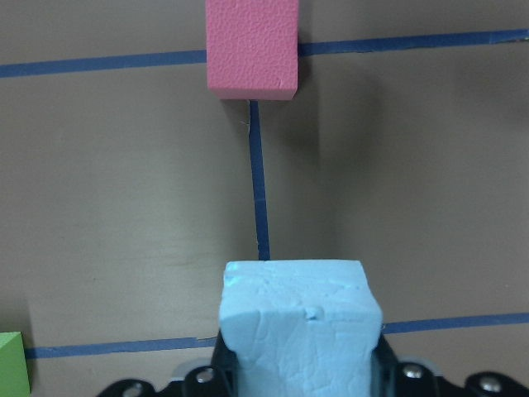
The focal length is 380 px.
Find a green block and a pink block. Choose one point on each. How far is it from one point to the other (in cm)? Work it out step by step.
Green block: pixel (13, 370), depth ≈ 31.9 cm
Pink block: pixel (252, 33), depth ≈ 24.4 cm
Difference in the image plane ≈ 32.1 cm
Depth difference = 31.9 − 24.4 = 7.5 cm
Straight-line distance = √(difference in the image plane² + depth difference²) = √(32.1² + 7.5²) = 33.0 cm
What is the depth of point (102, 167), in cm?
31.4
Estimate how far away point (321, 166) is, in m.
0.316
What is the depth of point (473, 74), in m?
0.307
